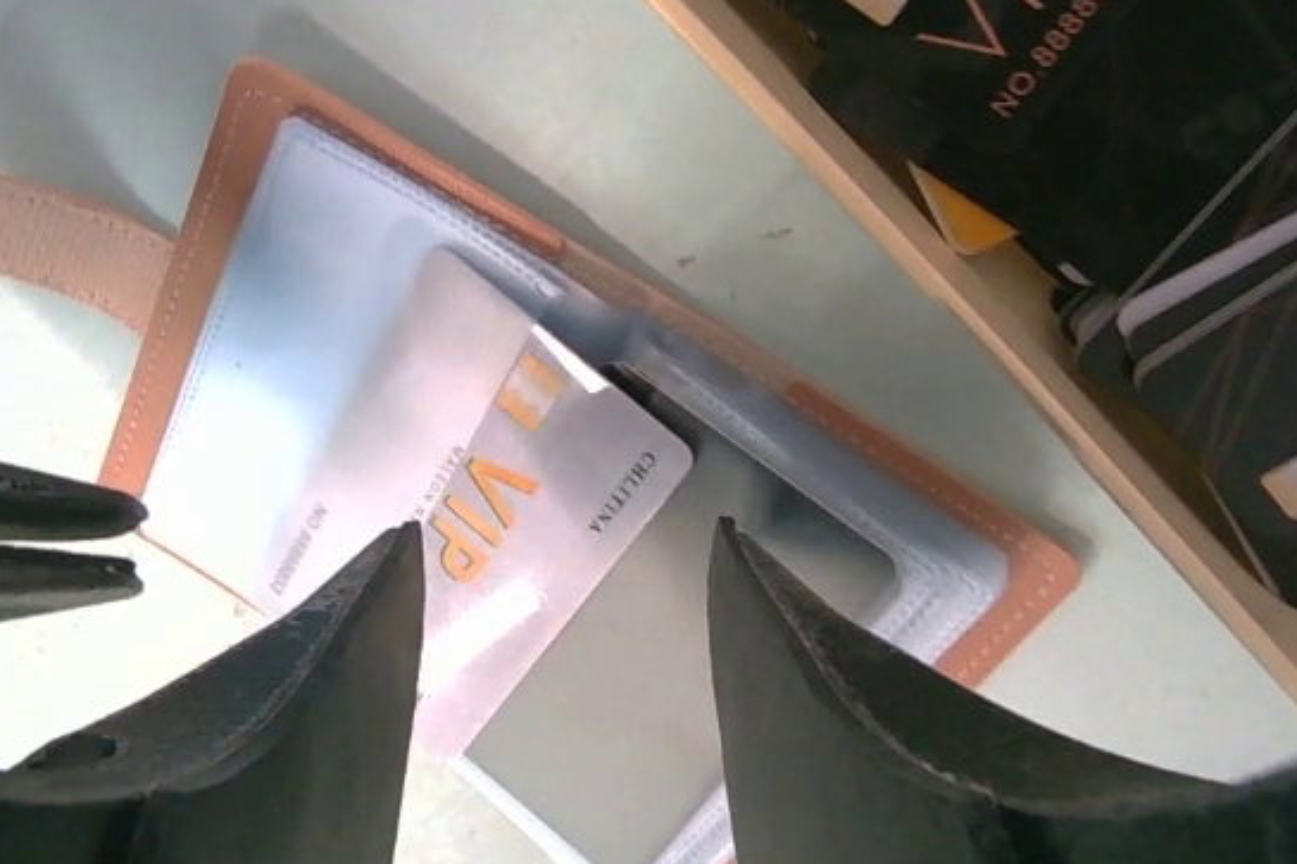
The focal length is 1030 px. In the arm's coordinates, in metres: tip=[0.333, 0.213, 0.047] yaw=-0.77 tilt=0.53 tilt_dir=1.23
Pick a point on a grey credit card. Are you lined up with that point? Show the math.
Grey credit card: at (493, 443)
Going straight down, the gripper lands at: (595, 484)
Gap right in the picture: about -0.019 m
Gap up in the picture: about 0.004 m
Picture right, in the arm's axes = (cos(yaw), sin(yaw)) = (cos(-0.77), sin(-0.77)) = (0.718, -0.696)
Picture up, in the arm's axes = (-sin(yaw), cos(yaw)) = (0.696, 0.718)
Move = gap right * picture right + gap up * picture up = -0.019 * (0.718, -0.696) + 0.004 * (0.696, 0.718) = (-0.011, 0.016) m
New position = tip + move = (0.333, 0.213) + (-0.011, 0.016) = (0.322, 0.229) m
Length of the move = sqrt((-0.011)^2 + 0.016^2) = 0.019 m
Lined up (within 0.02 m)? 0.019 < 0.02, so yes
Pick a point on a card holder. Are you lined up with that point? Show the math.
Card holder: at (253, 298)
Going straight down, the gripper lands at: (595, 484)
Gap right in the picture: about -0.062 m
Gap up in the picture: about 0.025 m
Picture right, in the arm's axes = (cos(yaw), sin(yaw)) = (cos(-0.77), sin(-0.77)) = (0.718, -0.696)
Picture up, in the arm's axes = (-sin(yaw), cos(yaw)) = (0.696, 0.718)
Move = gap right * picture right + gap up * picture up = -0.062 * (0.718, -0.696) + 0.025 * (0.696, 0.718) = (-0.027, 0.061) m
New position = tip + move = (0.333, 0.213) + (-0.027, 0.061) = (0.306, 0.274) m
Length of the move = sqrt((-0.027)^2 + 0.061^2) = 0.067 m
Lined up (within 0.02 m)? 0.067 >= 0.02, so no
